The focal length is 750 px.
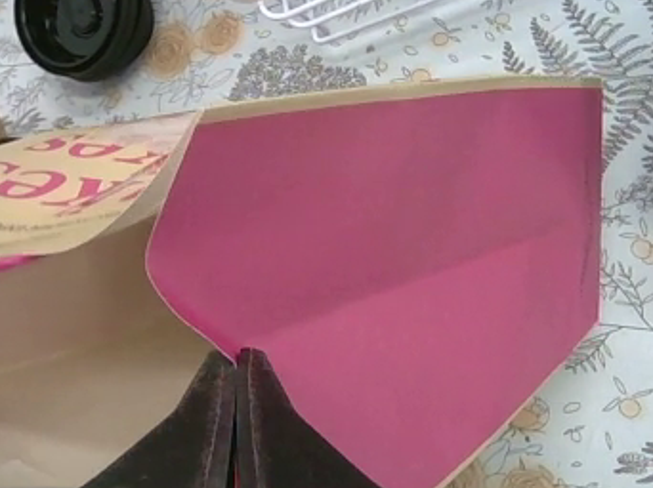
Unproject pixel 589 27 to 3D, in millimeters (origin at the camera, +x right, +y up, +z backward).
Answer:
(135, 112, -409)

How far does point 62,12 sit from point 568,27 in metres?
0.327

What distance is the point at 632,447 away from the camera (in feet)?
1.211

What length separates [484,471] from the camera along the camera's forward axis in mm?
391

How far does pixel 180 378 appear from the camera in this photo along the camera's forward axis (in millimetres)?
224

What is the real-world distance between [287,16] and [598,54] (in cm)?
17.4

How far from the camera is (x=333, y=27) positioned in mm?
465

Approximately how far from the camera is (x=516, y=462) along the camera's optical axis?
386mm

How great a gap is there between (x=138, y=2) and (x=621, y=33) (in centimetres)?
28.9

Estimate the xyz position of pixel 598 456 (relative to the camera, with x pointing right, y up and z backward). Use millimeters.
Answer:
(131, -103, -373)

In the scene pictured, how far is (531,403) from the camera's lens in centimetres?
38.7

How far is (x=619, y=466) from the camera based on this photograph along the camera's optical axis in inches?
14.56

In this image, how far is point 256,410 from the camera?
0.108 meters

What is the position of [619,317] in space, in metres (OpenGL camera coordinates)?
(0.142, -0.036, -0.380)

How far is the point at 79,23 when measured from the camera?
499 mm

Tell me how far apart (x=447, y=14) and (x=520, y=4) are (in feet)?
0.128

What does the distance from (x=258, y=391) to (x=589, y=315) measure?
0.897 ft
